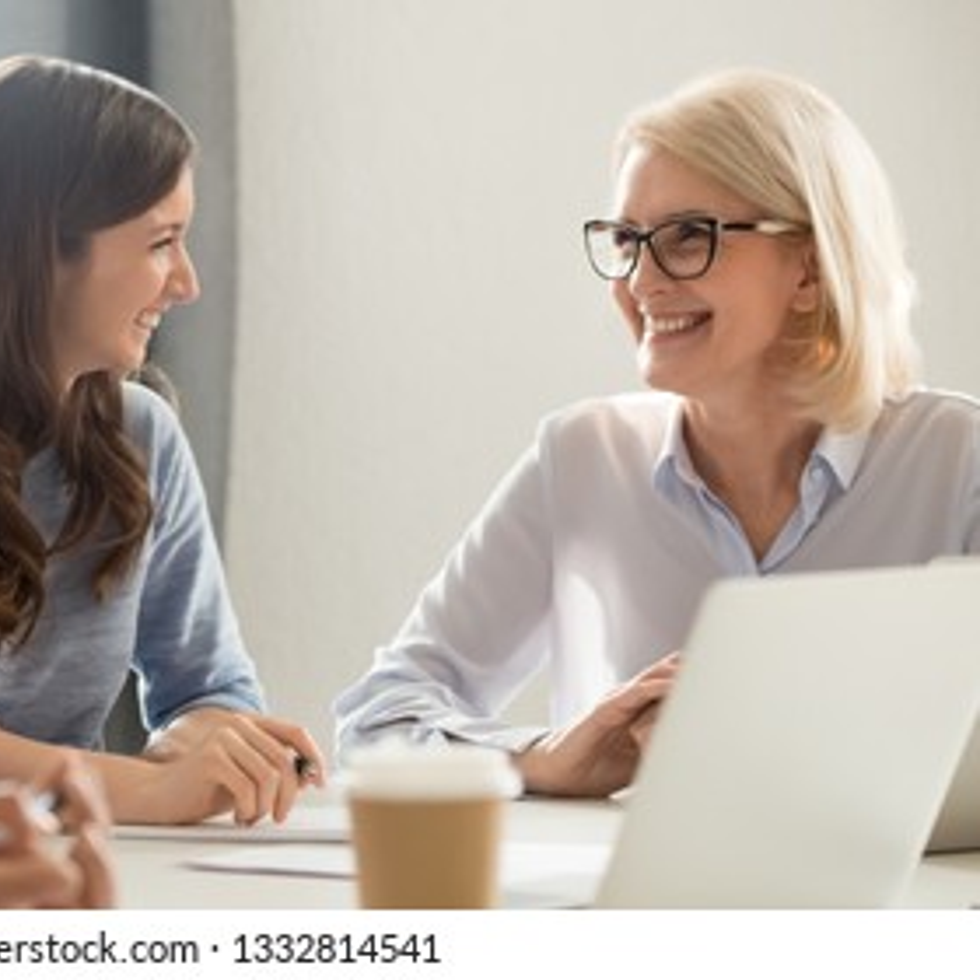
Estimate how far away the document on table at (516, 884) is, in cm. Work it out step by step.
Edge pixels: (184, 865), (605, 865)
Physical size: about 26.9 cm
Apparent size = 605 - 184 = 421 px
Focal length: about 6360 px
Distance from the camera = focal length * physical size / apparent size = 6360 * 26.9 / 421 = 406.4 cm
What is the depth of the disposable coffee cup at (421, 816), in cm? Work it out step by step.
Edge pixels: (345, 788), (521, 788)
Physical size: about 9.5 cm
Apparent size = 521 - 345 = 176 px
Distance from the camera = focal length * physical size / apparent size = 6360 * 9.5 / 176 = 343.3 cm
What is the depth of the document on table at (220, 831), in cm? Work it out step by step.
Edge pixels: (115, 826), (349, 826)
Physical size: about 15.7 cm
Apparent size = 349 - 115 = 234 px
Distance from the camera = focal length * physical size / apparent size = 6360 * 15.7 / 234 = 426.7 cm
